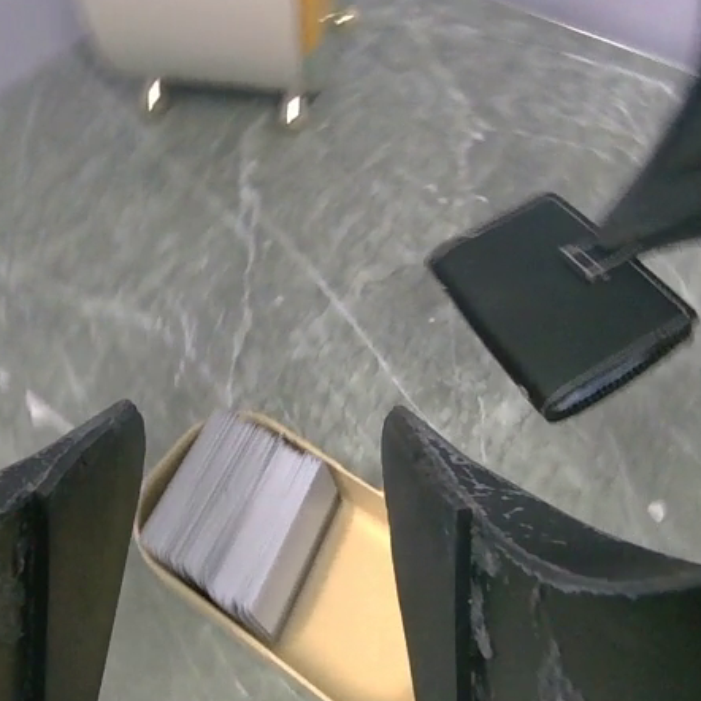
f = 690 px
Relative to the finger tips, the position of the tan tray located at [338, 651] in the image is lower.
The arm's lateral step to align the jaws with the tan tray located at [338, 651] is 3.2 centimeters to the right.
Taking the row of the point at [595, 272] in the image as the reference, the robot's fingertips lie below it.
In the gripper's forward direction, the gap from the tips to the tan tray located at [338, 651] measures 1.9 centimeters.
